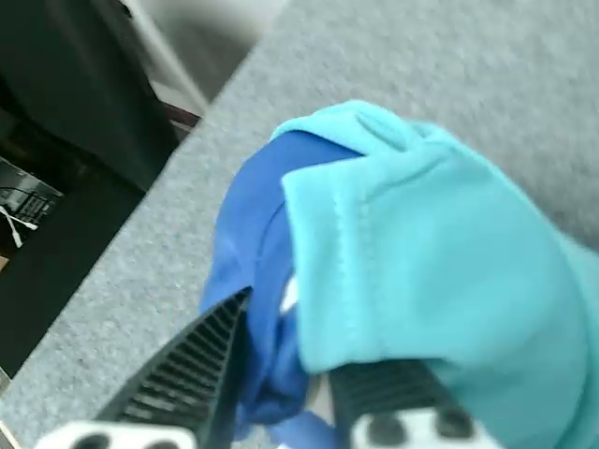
<question>For the log: distance between the surface at (210, 58) and the surface at (22, 207)?
A. 534 mm B. 844 mm</question>
<answer>B. 844 mm</answer>
<question>Can you tell how far the surface at (210, 58) is from the camera?
A. 1516 mm B. 2204 mm C. 1043 mm</question>
<answer>C. 1043 mm</answer>
<question>Straight-line distance, the surface at (269, 134) to the surface at (21, 205)?
A. 1333 mm B. 676 mm C. 343 mm</question>
<answer>A. 1333 mm</answer>
<question>Estimate the camera's range to the surface at (499, 121).
A. 535 mm B. 193 mm C. 889 mm D. 322 mm</question>
<answer>D. 322 mm</answer>
<question>Tell me: the surface at (323, 354) or the surface at (22, 207), which is nearer the camera?
A. the surface at (323, 354) B. the surface at (22, 207)</question>
<answer>A. the surface at (323, 354)</answer>
<question>Give me the range from the camera to the surface at (451, 68).
A. 184 mm B. 353 mm</question>
<answer>B. 353 mm</answer>
<question>The surface at (21, 205) is further than the surface at (269, 134) by how much?
A. 508 mm B. 1001 mm C. 258 mm</question>
<answer>B. 1001 mm</answer>
